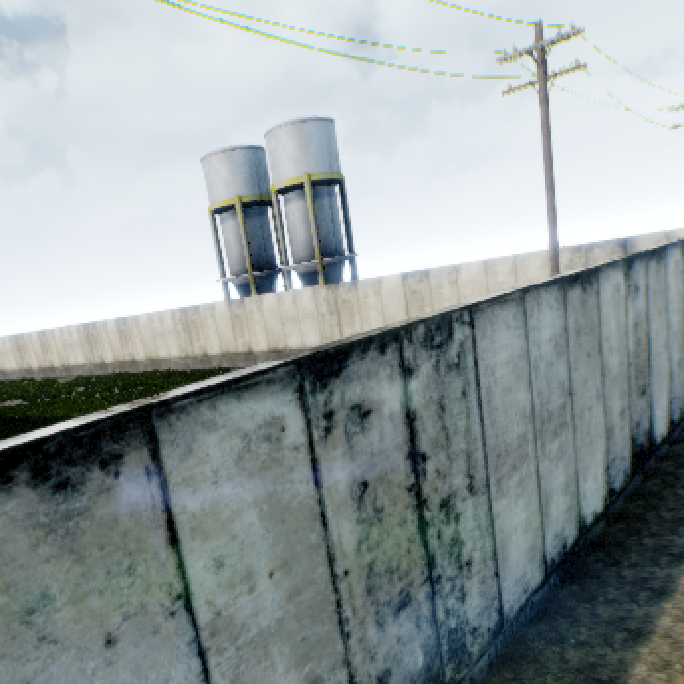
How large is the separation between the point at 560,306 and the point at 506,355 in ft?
5.21

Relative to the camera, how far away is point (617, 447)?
962 cm

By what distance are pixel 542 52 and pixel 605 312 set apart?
12.9m

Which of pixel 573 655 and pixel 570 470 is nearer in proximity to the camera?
pixel 573 655

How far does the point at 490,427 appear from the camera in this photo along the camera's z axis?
635 centimetres

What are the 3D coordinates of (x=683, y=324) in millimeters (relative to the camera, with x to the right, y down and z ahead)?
(6480, -242, 12951)

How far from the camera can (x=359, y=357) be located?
15.4 ft

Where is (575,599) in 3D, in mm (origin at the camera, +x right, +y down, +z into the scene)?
(2830, 3149, 7590)

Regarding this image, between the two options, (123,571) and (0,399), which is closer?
(123,571)

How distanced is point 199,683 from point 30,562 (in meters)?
1.31

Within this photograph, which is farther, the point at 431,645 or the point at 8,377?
the point at 8,377

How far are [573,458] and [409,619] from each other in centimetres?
398

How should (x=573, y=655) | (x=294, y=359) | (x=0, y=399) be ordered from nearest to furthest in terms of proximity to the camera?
1. (x=294, y=359)
2. (x=573, y=655)
3. (x=0, y=399)

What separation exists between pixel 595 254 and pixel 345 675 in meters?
21.2

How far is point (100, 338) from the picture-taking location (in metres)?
42.6

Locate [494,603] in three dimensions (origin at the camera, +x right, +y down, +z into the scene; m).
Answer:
(1.55, 2.68, 6.31)

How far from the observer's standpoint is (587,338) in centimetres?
864

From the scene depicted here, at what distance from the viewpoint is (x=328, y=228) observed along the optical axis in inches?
1519

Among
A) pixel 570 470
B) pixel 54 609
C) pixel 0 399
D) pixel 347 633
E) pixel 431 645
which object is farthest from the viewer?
pixel 0 399

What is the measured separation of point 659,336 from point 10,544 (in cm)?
1131

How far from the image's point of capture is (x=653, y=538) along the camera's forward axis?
8.93m

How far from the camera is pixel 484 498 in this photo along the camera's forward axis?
620cm

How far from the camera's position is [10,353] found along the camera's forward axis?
5133 centimetres
